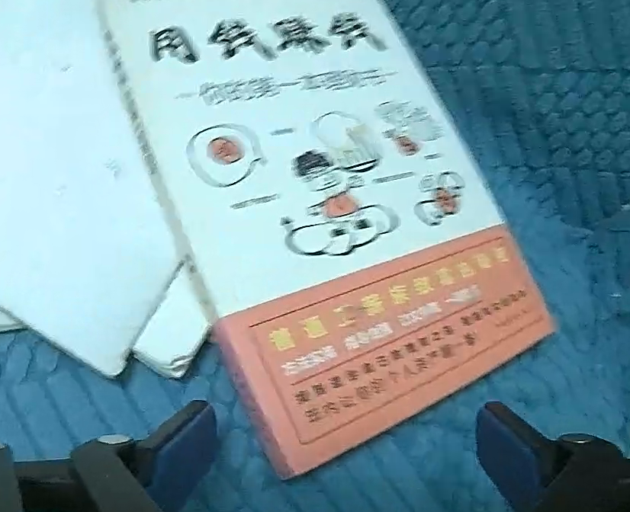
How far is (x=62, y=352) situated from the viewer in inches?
7.05

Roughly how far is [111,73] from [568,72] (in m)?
0.224

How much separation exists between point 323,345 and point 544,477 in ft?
0.319

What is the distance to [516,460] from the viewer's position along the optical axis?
0.109 meters

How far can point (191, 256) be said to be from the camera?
185 millimetres

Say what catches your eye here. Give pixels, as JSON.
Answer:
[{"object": "salmon band", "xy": [385, 345]}]

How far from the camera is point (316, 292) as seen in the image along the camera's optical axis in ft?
0.625

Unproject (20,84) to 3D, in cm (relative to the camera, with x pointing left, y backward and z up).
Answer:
(12.6, -20.9, 7.3)

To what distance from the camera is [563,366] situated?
25.5 cm

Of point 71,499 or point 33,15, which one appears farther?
point 33,15

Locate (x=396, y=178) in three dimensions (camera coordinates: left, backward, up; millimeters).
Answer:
(-33, -226, 32)

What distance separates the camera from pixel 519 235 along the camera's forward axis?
293mm

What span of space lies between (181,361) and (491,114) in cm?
21.4

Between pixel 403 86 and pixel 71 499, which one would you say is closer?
pixel 71 499

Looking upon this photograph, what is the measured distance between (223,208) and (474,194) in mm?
112

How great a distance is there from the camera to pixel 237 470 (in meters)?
0.180

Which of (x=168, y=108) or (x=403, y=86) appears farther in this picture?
(x=403, y=86)

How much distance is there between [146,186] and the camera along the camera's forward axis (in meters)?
0.213
